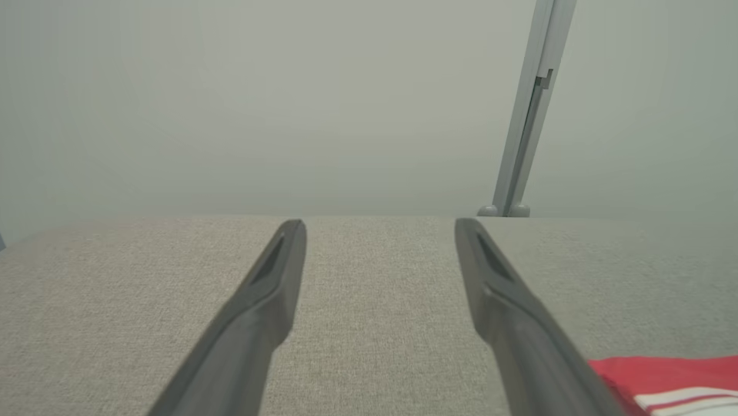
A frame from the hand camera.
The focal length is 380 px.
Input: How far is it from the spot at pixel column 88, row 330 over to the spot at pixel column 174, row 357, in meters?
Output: about 0.075 m
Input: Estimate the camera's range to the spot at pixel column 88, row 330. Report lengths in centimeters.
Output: about 26.5 cm
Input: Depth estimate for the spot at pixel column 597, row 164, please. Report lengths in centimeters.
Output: about 74.2 cm
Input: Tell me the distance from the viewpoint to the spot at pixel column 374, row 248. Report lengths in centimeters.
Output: about 36.8 cm
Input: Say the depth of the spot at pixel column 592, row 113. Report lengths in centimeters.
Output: about 69.3 cm
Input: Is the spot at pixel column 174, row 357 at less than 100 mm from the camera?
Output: no
